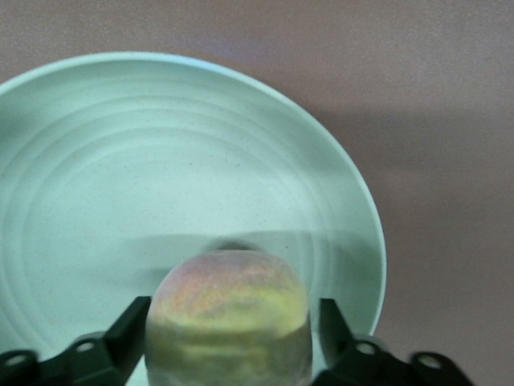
How far does the green plate at column 120, row 161 sit to either side of the jaws in mm?
left: 58 millimeters
